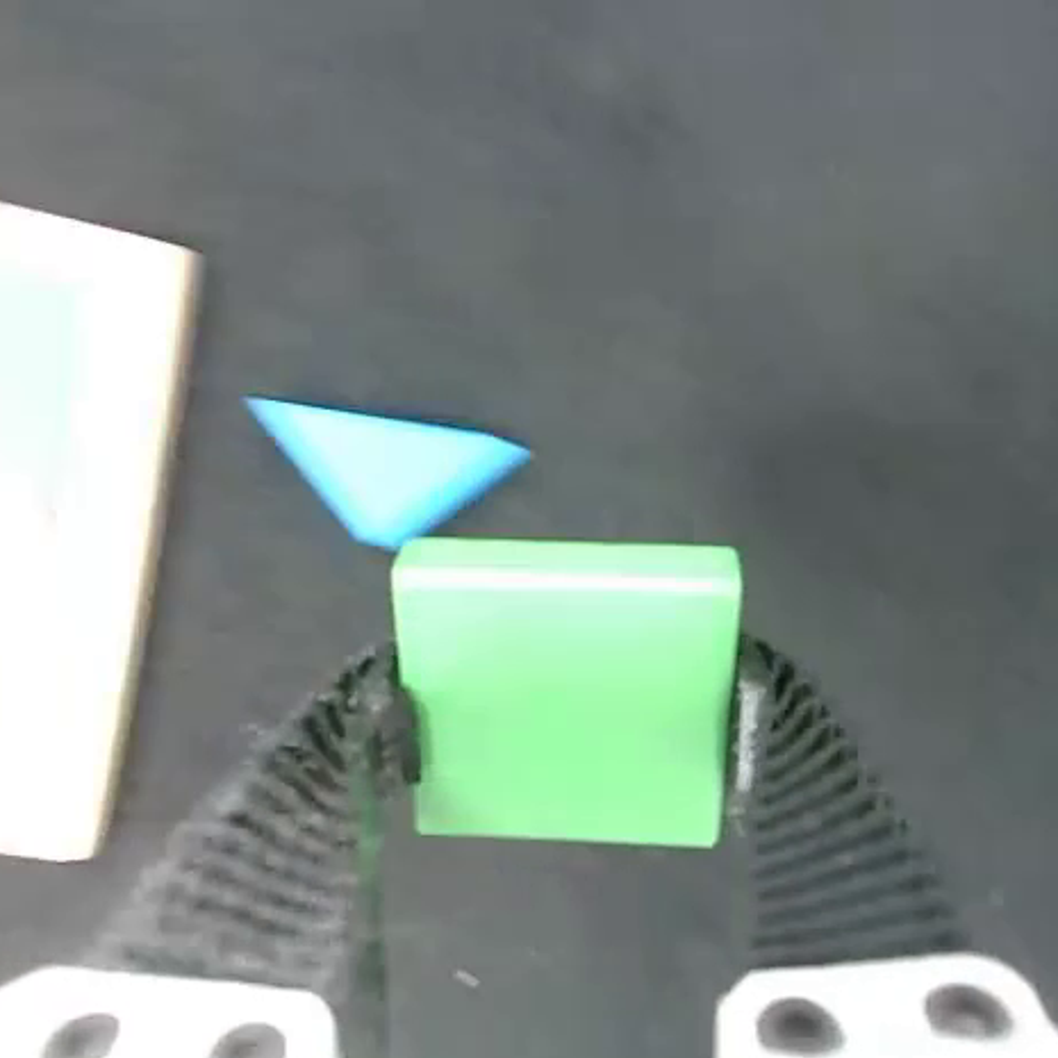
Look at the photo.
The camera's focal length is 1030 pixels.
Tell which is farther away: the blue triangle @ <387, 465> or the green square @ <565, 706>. The blue triangle lies farther out.
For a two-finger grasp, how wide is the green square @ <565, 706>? My estimate is 3.8 centimetres.
